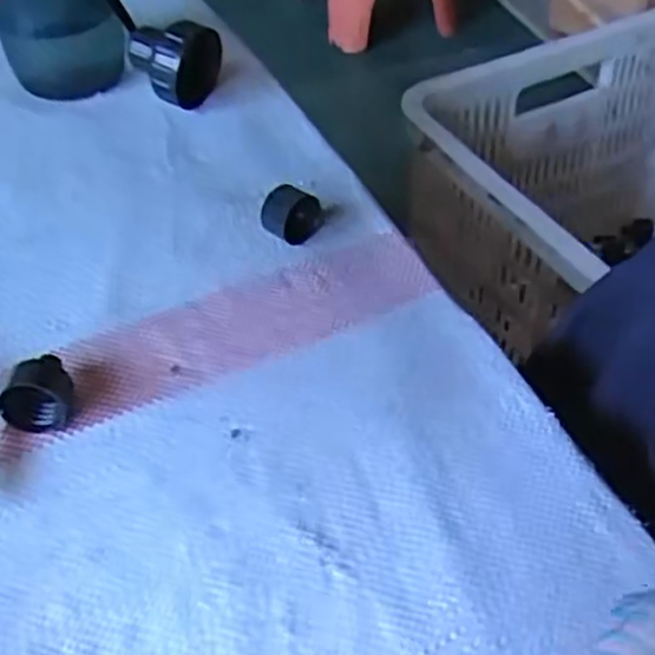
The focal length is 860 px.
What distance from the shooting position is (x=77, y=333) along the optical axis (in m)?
0.460

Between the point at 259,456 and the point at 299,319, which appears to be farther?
the point at 299,319

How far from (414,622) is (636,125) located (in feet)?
2.914

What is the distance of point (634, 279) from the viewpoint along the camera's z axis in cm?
42.7

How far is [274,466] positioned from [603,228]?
0.877 metres

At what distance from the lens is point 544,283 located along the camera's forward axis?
0.744 m

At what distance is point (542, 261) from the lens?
2.351 ft

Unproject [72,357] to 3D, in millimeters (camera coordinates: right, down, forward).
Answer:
(-132, 15, 447)

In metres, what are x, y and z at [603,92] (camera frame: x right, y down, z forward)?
(0.328, -0.279, 1.016)

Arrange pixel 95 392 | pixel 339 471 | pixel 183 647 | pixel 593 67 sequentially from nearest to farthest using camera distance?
pixel 183 647
pixel 339 471
pixel 95 392
pixel 593 67

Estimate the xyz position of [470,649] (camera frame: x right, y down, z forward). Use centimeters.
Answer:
(5.5, 12.4, 33.3)

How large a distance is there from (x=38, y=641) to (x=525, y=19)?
1.919m

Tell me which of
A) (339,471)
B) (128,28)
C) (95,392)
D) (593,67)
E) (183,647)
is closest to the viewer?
(183,647)

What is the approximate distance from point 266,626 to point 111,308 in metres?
0.210

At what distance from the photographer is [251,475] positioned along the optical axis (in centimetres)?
39.3

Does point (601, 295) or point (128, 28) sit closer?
point (601, 295)

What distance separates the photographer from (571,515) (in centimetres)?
37.4

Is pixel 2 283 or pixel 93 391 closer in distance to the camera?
pixel 93 391

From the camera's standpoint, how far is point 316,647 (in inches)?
13.19

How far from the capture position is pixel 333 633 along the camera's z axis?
1.111 ft

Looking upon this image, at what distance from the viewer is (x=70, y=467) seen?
15.78 inches

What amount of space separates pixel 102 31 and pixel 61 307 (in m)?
0.243

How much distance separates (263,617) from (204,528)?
0.163 feet
